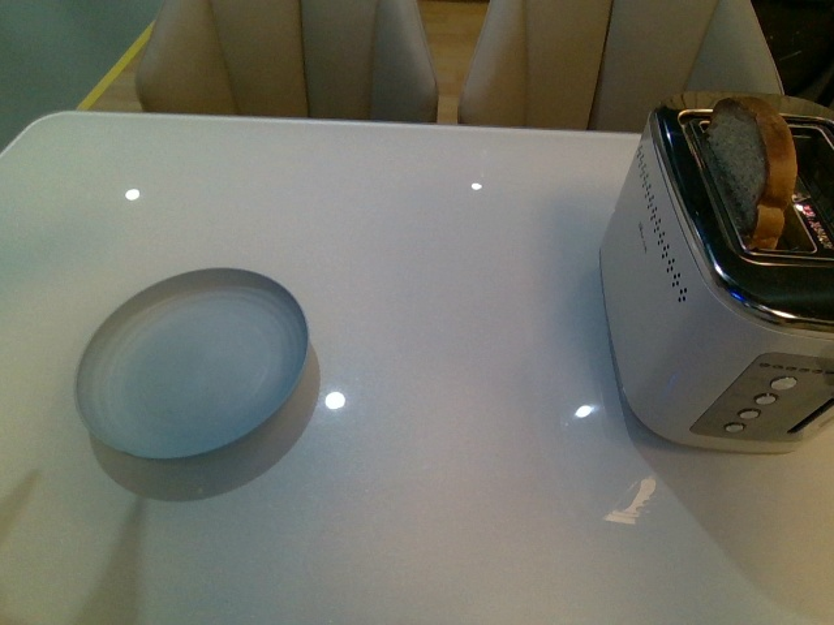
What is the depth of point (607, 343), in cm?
48.4
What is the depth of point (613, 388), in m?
0.46
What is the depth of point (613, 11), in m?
0.82
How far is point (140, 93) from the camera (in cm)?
84.0
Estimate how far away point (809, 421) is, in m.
0.36
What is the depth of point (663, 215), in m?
0.37
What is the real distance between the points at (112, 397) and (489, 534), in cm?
34.5
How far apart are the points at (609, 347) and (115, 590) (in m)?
0.44
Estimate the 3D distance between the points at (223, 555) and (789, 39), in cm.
252.5
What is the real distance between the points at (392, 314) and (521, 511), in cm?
22.4
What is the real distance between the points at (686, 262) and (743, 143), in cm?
8.6
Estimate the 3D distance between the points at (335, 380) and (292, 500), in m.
0.11
